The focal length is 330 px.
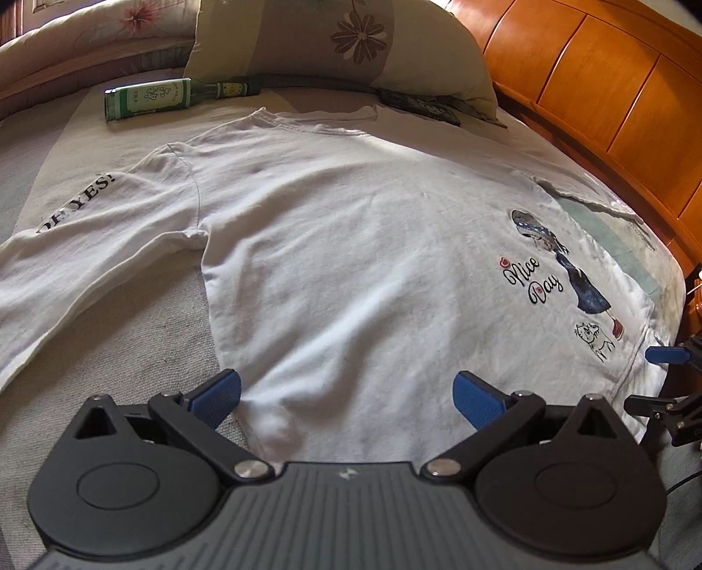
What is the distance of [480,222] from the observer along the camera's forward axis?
0.301 metres

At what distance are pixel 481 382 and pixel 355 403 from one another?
66mm

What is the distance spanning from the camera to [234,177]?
0.889 feet

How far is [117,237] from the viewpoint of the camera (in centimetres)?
19.4

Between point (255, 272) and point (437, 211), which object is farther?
point (437, 211)

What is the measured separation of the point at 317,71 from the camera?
0.471 meters

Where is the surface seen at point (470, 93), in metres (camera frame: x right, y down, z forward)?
(0.268, -0.443, 0.581)

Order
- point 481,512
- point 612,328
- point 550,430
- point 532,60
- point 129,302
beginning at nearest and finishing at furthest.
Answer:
point 481,512, point 550,430, point 129,302, point 612,328, point 532,60

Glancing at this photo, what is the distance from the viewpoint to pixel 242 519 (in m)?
0.042

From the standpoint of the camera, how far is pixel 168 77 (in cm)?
46.5

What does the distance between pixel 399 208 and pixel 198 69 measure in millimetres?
407

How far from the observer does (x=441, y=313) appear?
21.1 centimetres

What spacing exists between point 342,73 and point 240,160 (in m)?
0.340

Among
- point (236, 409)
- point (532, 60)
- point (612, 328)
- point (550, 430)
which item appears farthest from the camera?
point (532, 60)

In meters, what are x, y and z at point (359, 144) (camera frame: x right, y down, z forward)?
(0.014, -0.178, 0.357)

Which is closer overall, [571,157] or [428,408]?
[428,408]

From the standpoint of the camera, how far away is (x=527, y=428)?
77mm

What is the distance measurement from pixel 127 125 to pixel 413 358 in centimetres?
43.8

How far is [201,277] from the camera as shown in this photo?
19.3 cm

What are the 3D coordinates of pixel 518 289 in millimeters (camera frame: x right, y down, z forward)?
(144, -5, 249)

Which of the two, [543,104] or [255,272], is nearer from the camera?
[255,272]

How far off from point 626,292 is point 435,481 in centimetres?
42.6

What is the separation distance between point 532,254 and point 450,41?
0.541 metres
